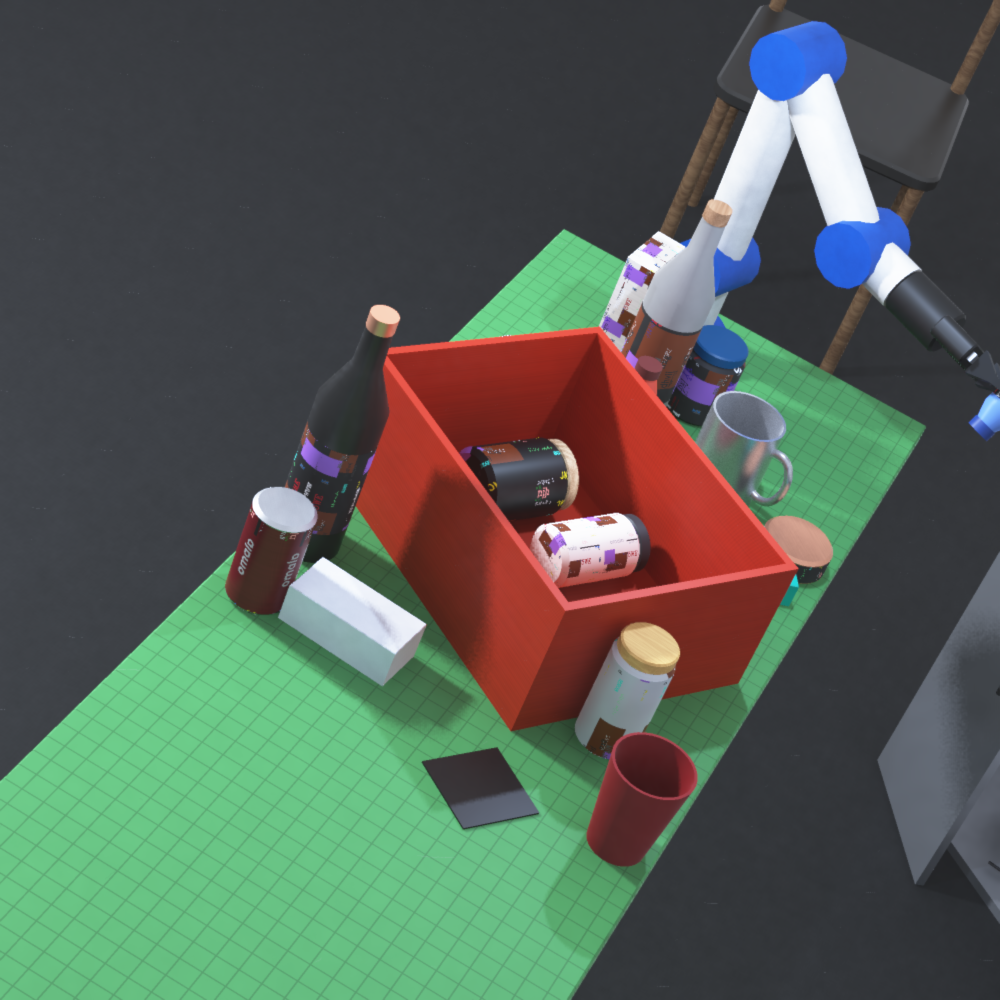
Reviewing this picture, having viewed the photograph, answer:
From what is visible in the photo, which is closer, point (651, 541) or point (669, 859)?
point (651, 541)

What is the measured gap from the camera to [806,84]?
2.883 metres

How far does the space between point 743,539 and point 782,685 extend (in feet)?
4.632

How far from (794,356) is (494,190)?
1757 millimetres

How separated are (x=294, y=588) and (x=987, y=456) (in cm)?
248.3

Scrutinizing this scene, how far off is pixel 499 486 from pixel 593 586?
154 mm

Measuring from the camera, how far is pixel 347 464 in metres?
2.540

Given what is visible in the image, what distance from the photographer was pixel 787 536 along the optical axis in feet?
9.391

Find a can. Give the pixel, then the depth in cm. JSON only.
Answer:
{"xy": [802, 546], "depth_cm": 285.7}

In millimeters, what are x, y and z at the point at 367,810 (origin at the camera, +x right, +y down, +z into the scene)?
(-125, 294, 2378)

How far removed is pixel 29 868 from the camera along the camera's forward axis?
7.206 feet

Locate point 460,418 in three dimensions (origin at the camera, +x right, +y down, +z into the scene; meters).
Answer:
(-0.044, -0.090, 2.787)

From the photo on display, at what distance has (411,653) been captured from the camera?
2546mm

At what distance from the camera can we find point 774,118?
2.938m

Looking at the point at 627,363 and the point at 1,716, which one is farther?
the point at 1,716

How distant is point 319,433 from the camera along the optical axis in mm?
2528

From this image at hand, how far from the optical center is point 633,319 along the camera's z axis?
297.0 centimetres

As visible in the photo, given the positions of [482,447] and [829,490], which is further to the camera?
[829,490]
